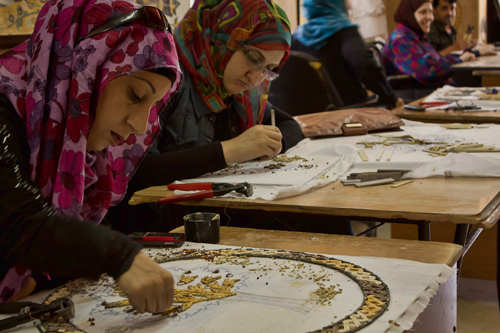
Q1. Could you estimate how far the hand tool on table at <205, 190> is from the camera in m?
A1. 1.80

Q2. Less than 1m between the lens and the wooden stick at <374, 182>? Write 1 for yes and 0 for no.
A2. 0

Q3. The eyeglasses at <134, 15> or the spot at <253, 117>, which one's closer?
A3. eyeglasses at <134, 15>

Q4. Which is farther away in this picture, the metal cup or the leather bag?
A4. leather bag

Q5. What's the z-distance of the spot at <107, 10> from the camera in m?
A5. 1.47

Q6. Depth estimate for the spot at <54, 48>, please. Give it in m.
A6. 1.45

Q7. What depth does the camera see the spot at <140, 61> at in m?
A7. 1.46

